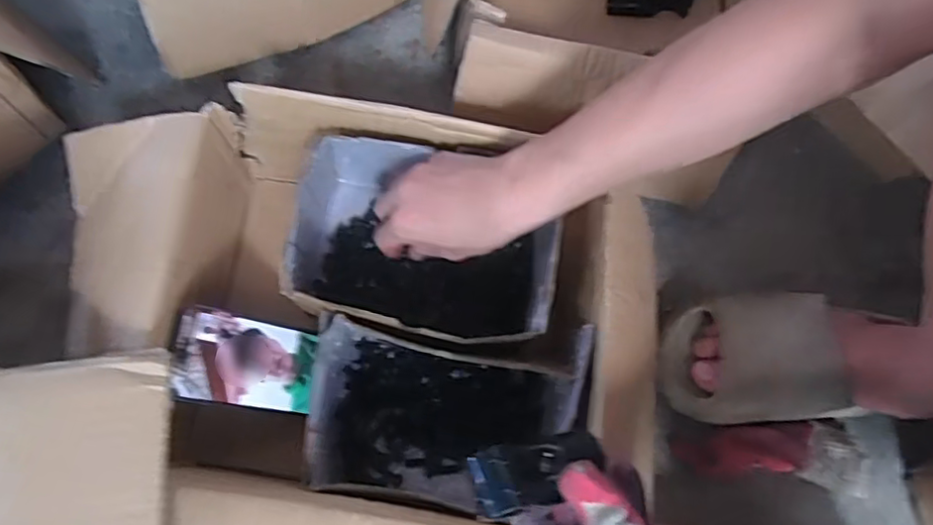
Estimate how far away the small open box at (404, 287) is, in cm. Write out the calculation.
Edges: (293, 217), (557, 270)
Actual size ≈ 23.1 cm
Size in pixels = √((557 − 293)² + (270 − 217)²) = 269 px
Focal length ≈ 620 px
Depth = focal length × actual size ÷ size in pixels = 620 × 23.1 ÷ 269 = 53.2 cm
